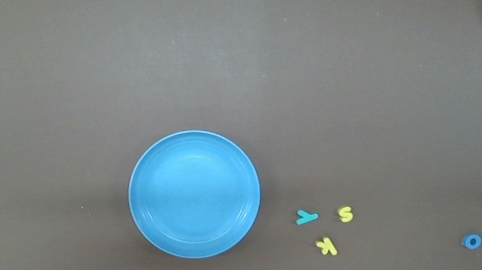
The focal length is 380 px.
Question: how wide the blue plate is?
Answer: 0.197 m.

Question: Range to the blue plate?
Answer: 0.594 m.

